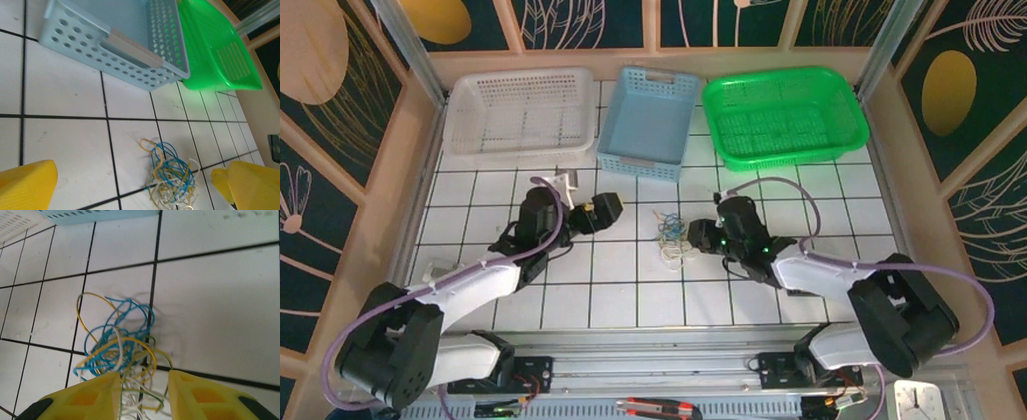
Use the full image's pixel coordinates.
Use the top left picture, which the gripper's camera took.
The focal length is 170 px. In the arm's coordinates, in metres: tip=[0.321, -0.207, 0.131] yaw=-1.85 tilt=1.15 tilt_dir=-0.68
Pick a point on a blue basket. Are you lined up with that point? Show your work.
Blue basket: pixel (109, 59)
Spot straight below the gripper: (61, 186)
Gap right in the image ≈ 0.015 m
Gap up in the image ≈ 0.155 m
Image right, in the arm's axes = (cos(yaw), sin(yaw)) = (cos(-1.85), sin(-1.85)) = (-0.276, -0.961)
Image up, in the arm's axes = (-sin(yaw), cos(yaw)) = (0.961, -0.276)
Move = gap right × image right + gap up × image up = 0.015 × (-0.276, -0.961) + 0.155 × (0.961, -0.276) = (0.145, -0.057) m
Goal = tip + move = (0.321, -0.207) + (0.145, -0.057) = (0.466, -0.264) m
Distance to move = √(0.145² + (-0.057)²) = 0.156 m
Lined up (within 0.02 m)? 0.156 ≥ 0.02, so no
